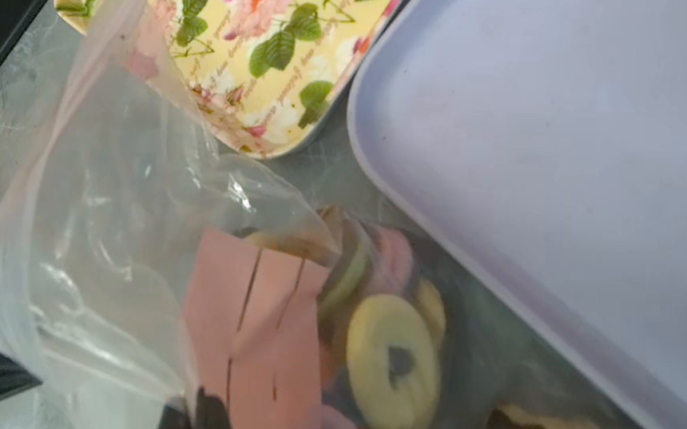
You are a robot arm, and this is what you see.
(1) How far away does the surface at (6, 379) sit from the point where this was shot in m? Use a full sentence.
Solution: The surface at (6, 379) appears at a camera distance of 0.115 m.
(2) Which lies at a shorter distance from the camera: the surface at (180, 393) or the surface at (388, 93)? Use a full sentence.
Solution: Checking the surface at (180, 393) against the surface at (388, 93), the one with less depth is the surface at (180, 393).
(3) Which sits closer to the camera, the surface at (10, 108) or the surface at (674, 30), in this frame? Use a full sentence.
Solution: Comparing the surface at (10, 108) with the surface at (674, 30), the nearer to the camera is the surface at (674, 30).
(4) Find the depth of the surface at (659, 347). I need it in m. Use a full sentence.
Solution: Looking through the camera, the surface at (659, 347) is about 0.164 m away.
